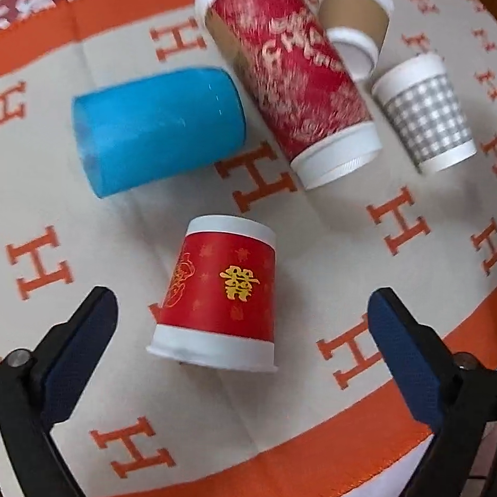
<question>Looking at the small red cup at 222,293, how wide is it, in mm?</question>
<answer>It's about 56 mm across.</answer>
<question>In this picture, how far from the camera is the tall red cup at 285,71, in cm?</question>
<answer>It's about 19.3 cm away.</answer>
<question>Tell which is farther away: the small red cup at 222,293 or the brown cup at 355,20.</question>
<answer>The brown cup is farther.</answer>
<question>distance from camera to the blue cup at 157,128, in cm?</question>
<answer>It's roughly 18.2 cm from the lens.</answer>
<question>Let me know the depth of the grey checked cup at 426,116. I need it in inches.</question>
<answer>The grey checked cup at 426,116 sits about 8.5 in away.</answer>
